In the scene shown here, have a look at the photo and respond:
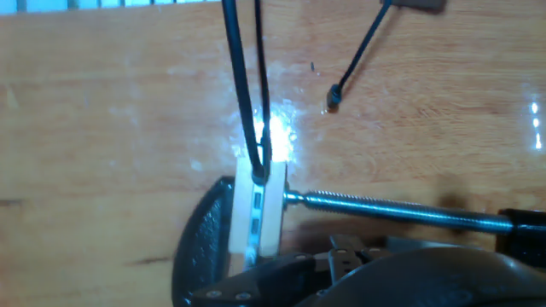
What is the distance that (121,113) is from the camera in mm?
328

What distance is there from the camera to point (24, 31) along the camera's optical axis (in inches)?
13.10

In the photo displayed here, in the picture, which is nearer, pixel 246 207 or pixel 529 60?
pixel 246 207

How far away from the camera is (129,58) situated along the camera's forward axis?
331 millimetres

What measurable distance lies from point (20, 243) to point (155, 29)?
21.2 cm

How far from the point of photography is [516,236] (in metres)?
0.300

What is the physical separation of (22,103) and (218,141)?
0.170 meters

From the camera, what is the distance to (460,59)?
1.082 feet

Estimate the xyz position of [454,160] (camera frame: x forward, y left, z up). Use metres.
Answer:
(0.325, -0.148, -0.005)

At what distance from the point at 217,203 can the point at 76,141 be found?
0.439ft

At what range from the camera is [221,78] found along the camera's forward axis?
330 mm

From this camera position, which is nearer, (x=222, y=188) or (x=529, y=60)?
(x=222, y=188)

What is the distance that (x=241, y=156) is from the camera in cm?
32.6

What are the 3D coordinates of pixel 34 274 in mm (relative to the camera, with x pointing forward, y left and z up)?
(321, 202, -99)

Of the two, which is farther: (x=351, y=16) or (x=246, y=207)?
(x=351, y=16)

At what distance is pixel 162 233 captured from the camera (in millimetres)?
322

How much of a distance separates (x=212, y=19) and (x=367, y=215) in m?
0.210

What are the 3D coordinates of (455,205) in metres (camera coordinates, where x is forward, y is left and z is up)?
(0.323, -0.148, -0.042)

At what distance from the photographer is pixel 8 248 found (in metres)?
0.322

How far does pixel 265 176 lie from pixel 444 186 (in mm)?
153

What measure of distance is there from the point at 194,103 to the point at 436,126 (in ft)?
0.676
